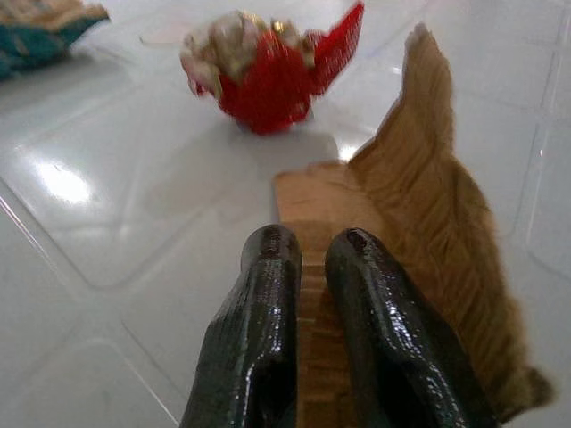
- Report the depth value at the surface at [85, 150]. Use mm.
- About 183 mm from the camera.
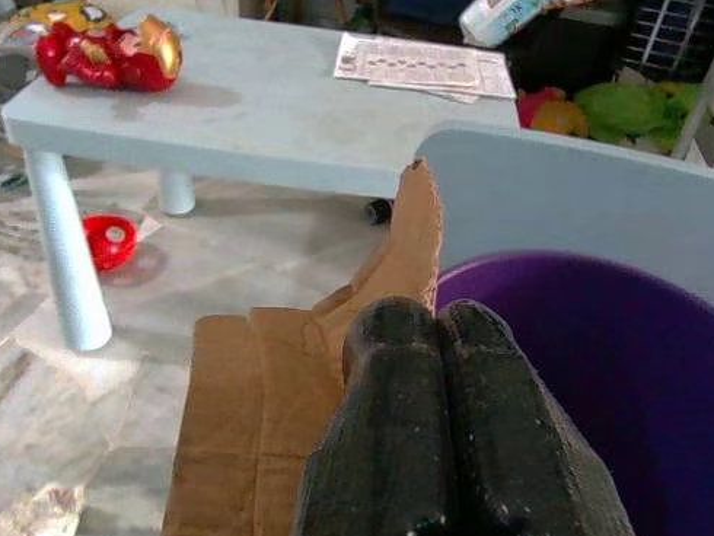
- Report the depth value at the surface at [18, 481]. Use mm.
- About 914 mm from the camera.
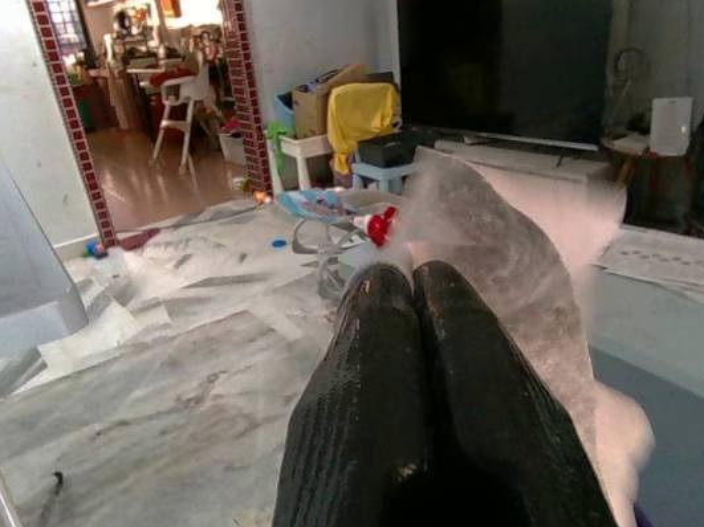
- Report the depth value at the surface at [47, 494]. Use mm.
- About 1265 mm from the camera.
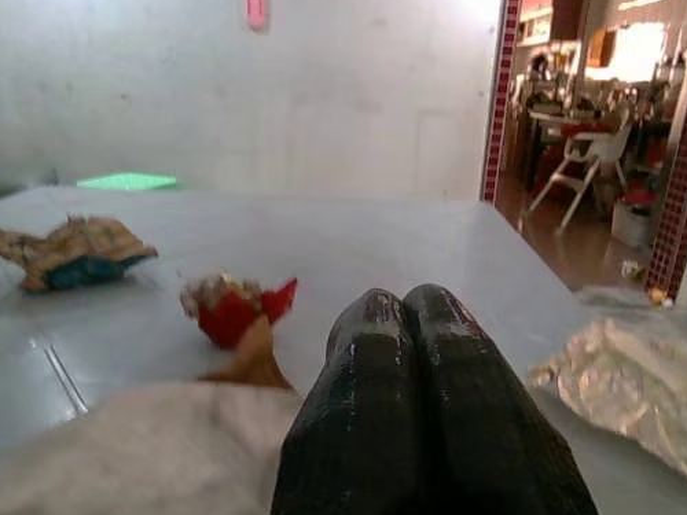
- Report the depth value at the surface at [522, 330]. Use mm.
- About 469 mm from the camera.
